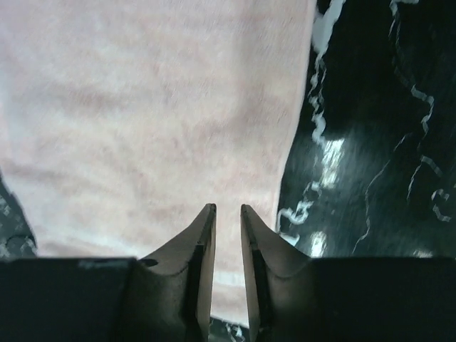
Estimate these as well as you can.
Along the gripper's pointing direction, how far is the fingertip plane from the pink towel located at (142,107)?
~92 mm.
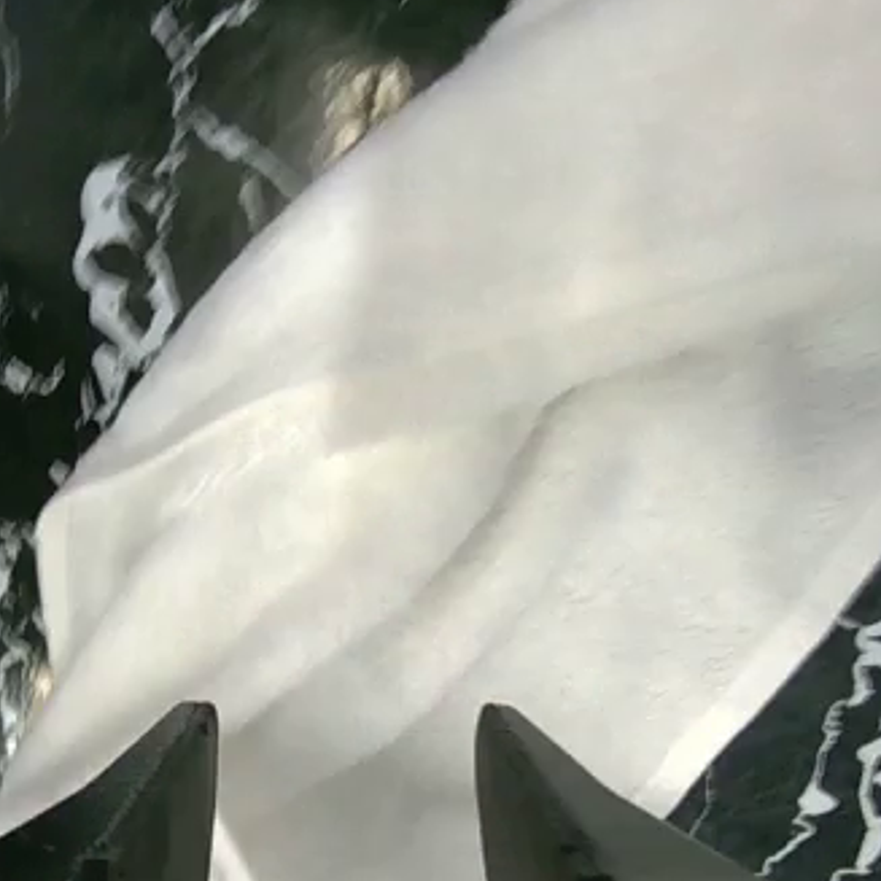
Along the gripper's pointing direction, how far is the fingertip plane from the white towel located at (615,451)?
~74 mm.
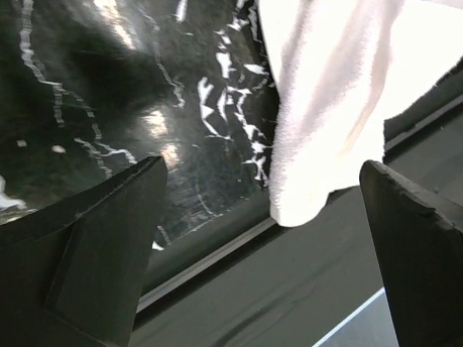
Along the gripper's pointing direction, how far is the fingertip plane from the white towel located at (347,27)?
~98 mm.
